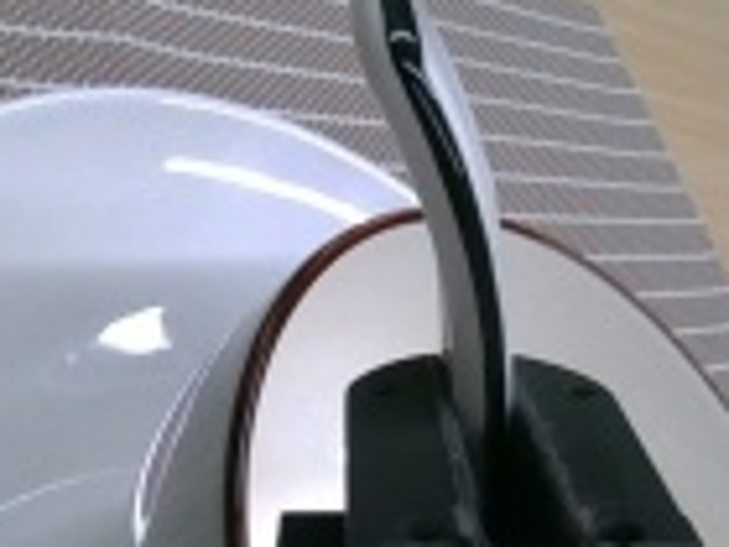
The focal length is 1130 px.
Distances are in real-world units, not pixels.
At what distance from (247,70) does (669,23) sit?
0.242 m

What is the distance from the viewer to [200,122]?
218 millimetres

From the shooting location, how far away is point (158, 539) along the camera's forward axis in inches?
4.98

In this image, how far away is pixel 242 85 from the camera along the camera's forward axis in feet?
0.854

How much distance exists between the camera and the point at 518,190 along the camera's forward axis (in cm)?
31.7

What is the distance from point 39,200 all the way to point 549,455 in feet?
0.417

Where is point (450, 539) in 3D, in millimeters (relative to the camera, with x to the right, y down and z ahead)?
(6, 18, 76)

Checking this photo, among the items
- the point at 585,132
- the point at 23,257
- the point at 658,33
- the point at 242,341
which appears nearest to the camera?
the point at 242,341

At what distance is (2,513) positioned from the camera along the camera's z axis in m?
0.167

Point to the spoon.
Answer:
(445, 195)

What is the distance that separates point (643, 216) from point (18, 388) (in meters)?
0.233

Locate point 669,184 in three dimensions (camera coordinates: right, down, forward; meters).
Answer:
(0.102, -0.029, 0.382)

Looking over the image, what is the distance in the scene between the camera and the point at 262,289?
0.728 feet

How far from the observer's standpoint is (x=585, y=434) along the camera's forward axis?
3.56 inches

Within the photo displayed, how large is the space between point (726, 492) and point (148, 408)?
3.88 inches

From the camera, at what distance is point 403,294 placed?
0.163m

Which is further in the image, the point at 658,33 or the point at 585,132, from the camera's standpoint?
the point at 658,33

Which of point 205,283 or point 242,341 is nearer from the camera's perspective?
point 242,341
